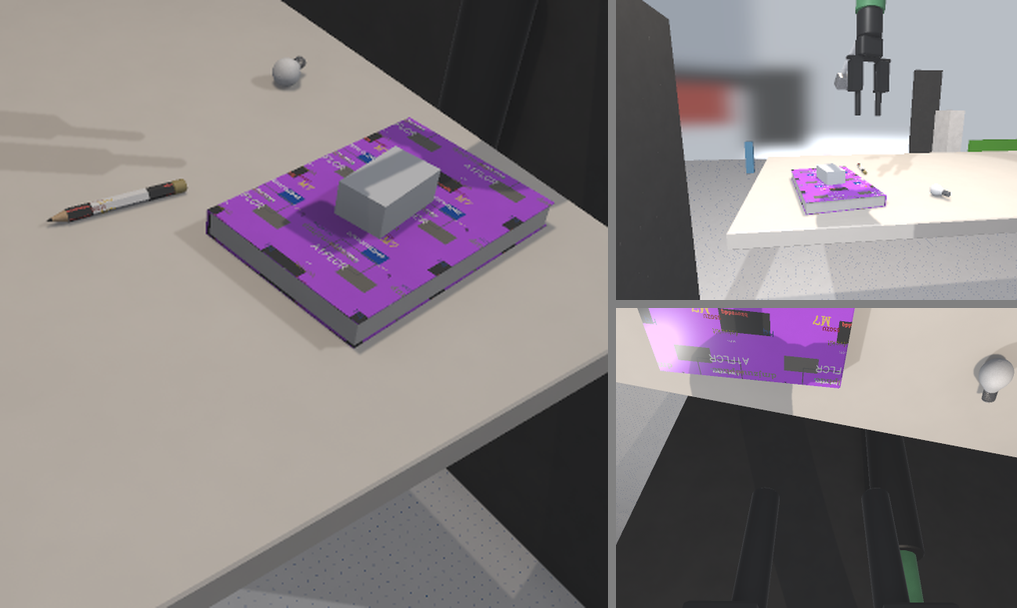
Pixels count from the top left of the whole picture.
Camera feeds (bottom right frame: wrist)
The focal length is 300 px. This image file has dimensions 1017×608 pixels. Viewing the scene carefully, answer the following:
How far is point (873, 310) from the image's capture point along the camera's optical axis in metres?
0.238

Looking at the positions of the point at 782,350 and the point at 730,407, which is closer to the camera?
the point at 782,350

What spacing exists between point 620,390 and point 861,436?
1.248 metres

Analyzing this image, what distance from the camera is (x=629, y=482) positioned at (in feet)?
6.800

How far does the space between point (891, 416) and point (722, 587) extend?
0.412 metres

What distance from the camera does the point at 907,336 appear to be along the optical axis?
253 millimetres

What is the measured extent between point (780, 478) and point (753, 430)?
156mm

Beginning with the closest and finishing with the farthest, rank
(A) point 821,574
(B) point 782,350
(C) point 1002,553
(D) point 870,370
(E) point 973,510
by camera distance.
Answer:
(B) point 782,350 → (D) point 870,370 → (A) point 821,574 → (C) point 1002,553 → (E) point 973,510

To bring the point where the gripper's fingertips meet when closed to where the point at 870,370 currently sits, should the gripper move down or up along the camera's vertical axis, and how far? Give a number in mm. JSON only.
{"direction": "up", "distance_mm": 97}

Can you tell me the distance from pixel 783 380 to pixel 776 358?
2.2cm

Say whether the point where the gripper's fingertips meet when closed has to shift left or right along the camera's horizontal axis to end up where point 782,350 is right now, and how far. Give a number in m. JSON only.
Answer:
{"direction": "left", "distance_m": 0.029}

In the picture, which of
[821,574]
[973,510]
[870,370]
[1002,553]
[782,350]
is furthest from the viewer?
[973,510]

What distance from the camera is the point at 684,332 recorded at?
0.234 metres

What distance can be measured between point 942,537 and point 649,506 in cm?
61.5

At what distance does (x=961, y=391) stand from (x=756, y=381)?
19.8 cm

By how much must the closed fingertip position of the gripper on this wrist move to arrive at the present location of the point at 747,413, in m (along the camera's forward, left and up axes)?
(0.657, 0.179, 0.131)

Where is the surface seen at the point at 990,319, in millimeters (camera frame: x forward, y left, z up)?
(240, -136, 109)

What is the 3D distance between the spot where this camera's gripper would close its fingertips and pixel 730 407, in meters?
0.711

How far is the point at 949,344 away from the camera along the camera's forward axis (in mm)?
257

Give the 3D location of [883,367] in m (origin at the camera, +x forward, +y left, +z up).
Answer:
(0.277, -0.061, 0.083)

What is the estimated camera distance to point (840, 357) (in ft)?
0.804

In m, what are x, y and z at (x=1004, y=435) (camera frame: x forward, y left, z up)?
(0.338, -0.208, 0.025)

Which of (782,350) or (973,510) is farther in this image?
(973,510)

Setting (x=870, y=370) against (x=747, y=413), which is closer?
(x=870, y=370)

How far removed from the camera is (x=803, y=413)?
1.066ft

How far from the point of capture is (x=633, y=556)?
0.524 metres

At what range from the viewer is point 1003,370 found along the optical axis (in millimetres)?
249
